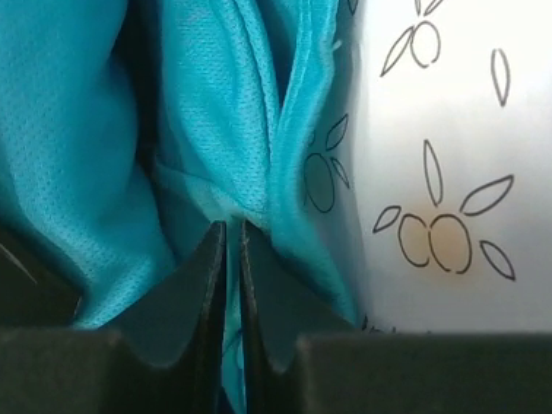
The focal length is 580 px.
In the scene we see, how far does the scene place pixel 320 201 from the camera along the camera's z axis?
4.86 inches

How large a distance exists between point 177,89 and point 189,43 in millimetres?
12

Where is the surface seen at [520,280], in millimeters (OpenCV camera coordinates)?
(34, 10, 82)

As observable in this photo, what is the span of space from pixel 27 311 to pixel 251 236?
5.5 cm

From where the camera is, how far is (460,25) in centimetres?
8.3

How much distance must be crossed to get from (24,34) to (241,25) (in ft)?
0.153

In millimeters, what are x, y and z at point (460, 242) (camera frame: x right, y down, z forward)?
(28, 5, 91)

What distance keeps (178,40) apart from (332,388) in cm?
11.2

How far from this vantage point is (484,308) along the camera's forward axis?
0.089 m

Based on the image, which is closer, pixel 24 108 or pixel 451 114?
pixel 451 114

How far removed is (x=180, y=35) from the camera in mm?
131

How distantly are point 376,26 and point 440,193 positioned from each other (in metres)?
0.031

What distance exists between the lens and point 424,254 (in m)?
0.098

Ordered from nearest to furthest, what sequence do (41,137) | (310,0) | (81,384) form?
(81,384), (310,0), (41,137)

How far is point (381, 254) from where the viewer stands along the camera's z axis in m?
0.109

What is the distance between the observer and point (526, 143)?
0.254ft

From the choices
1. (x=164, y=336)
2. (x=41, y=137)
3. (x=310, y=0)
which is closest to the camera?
(x=164, y=336)

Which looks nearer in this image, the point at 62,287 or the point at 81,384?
the point at 81,384

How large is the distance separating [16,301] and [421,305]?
0.087 m

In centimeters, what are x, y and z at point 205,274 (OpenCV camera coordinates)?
(-1.3, 1.2, 10.5)

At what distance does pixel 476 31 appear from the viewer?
0.264 ft

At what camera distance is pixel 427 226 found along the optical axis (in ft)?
0.318

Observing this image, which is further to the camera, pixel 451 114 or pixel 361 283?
pixel 361 283
